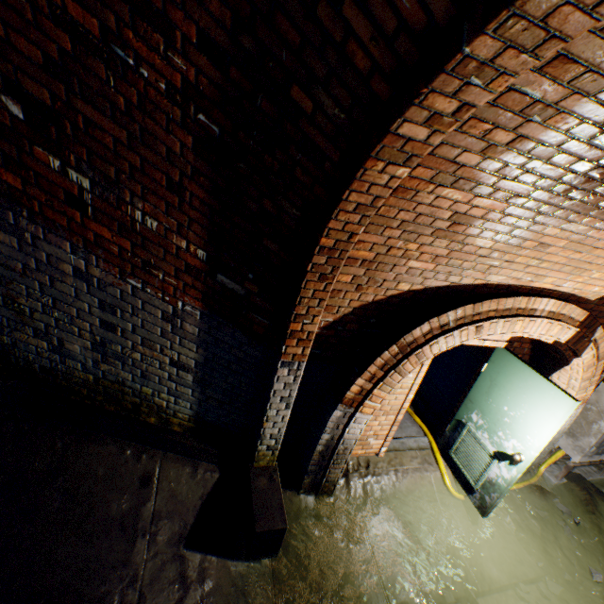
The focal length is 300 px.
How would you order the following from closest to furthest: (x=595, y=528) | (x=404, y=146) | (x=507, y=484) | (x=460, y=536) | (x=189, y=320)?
(x=404, y=146)
(x=189, y=320)
(x=507, y=484)
(x=460, y=536)
(x=595, y=528)

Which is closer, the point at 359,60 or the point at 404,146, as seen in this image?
the point at 359,60

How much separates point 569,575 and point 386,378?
156 inches

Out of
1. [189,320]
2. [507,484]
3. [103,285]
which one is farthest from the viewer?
[507,484]

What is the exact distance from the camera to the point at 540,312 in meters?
3.30

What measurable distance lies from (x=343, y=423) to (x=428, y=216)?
2.35 meters

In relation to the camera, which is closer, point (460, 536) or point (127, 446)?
point (127, 446)

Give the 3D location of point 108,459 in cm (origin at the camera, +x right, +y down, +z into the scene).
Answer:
(-182, 148, 284)

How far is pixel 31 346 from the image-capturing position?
2.48 m

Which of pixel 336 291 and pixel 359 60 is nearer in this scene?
pixel 359 60

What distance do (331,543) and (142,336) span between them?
3.28m

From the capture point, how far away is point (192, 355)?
2.87m

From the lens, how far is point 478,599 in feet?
11.9

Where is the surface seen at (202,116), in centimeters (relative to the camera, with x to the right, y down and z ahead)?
(-59, -110, 179)

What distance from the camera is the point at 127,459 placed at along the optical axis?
2.94 metres

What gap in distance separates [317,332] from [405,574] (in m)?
3.14

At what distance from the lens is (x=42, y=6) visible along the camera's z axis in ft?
4.83

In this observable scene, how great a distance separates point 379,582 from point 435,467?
1807 mm

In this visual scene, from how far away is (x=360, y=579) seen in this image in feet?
11.2

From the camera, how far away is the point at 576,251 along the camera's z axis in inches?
107

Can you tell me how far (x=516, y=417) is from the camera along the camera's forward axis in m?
3.81

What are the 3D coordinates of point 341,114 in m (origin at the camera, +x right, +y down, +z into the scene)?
(0.21, -1.00, 1.61)

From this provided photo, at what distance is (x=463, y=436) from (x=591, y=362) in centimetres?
190
